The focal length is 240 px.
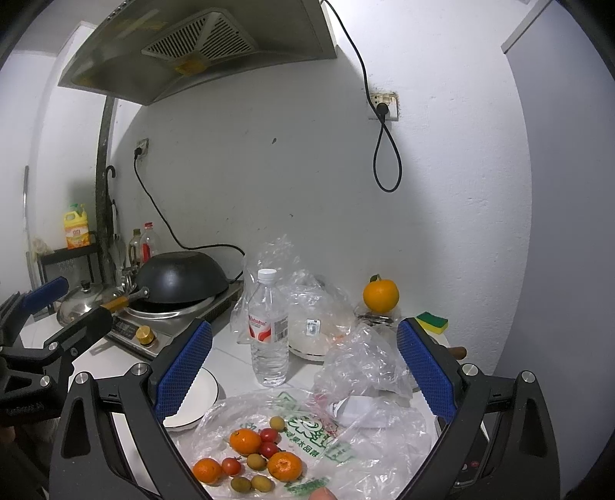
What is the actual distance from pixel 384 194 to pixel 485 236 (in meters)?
0.349

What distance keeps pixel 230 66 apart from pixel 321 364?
0.976 metres

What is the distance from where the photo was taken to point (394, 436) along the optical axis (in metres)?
0.245

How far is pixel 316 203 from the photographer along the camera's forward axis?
68.2 cm

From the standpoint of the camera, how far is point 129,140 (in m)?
0.844

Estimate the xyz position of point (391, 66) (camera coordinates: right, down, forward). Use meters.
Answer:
(0.272, -0.578, 0.534)

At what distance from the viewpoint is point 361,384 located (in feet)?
1.026

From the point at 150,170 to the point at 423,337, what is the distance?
110.1cm

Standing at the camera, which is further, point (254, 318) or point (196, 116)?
point (196, 116)

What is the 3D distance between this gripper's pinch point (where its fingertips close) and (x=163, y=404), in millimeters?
88

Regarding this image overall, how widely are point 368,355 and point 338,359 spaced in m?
0.051

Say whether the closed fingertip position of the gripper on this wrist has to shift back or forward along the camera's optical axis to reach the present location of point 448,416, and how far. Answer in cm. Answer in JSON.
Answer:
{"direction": "back", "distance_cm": 7.6}

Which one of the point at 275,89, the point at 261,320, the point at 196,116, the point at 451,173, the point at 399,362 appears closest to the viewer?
the point at 399,362

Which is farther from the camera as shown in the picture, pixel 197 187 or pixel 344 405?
pixel 197 187

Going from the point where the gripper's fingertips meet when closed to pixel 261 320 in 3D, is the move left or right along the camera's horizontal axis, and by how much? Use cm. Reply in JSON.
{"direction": "left", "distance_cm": 7.0}

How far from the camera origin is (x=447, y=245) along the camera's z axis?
60.0 cm

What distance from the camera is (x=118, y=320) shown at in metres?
0.440

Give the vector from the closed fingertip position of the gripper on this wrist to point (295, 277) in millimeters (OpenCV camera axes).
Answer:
(-23, 25, 433)

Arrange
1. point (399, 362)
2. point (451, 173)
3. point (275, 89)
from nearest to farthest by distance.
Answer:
point (399, 362) → point (451, 173) → point (275, 89)

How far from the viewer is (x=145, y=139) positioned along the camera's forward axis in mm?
812

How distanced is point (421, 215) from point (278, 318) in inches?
19.20

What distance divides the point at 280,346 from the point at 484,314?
26.45 inches

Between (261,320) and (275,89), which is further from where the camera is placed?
(275,89)

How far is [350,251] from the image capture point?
681 millimetres

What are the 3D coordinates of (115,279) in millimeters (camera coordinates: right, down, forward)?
(-982, 148, 942)

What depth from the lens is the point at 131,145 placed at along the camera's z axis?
844 mm

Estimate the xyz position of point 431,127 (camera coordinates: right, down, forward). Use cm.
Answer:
(37.3, -36.0, 54.9)
